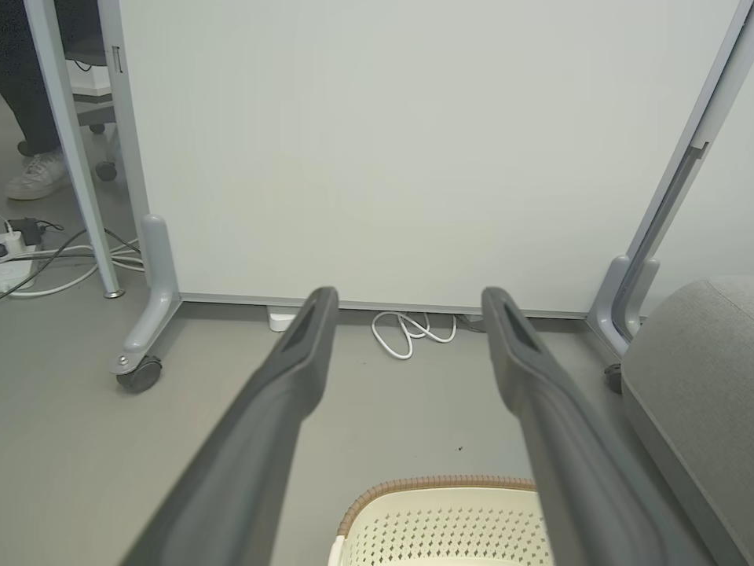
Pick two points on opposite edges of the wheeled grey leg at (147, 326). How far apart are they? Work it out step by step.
Real span ~ 27.5 cm
Opposite edges: (134, 390), (167, 233)
Span in the image = sqrt((167 - 134)**2 + (390 - 233)**2) = 160 px
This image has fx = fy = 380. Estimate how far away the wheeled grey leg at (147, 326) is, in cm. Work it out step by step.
Distance = focal length * real span / span in the image = 380 * 27.5 / 160 = 65.3 cm
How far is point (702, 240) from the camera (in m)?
0.843
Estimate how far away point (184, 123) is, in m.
0.592
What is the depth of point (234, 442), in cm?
6.3
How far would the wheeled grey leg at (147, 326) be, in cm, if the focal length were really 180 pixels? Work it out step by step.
Distance = focal length * real span / span in the image = 180 * 27.5 / 160 = 30.9 cm
